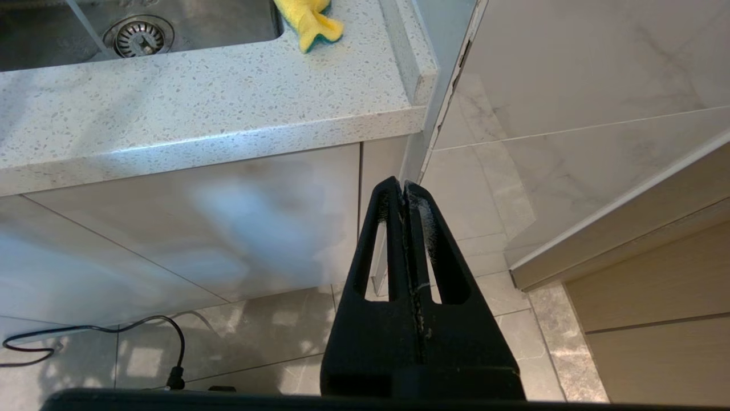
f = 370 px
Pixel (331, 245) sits 68.9 cm from the camera.
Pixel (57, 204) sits 37.0 cm from the camera.
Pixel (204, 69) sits 31.4 cm from the camera.
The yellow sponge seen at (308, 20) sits 31.5 cm from the camera.
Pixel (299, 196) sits 46.4 cm from the camera.
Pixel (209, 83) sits 30.8 cm from the camera.
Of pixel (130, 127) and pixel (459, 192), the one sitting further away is pixel (459, 192).
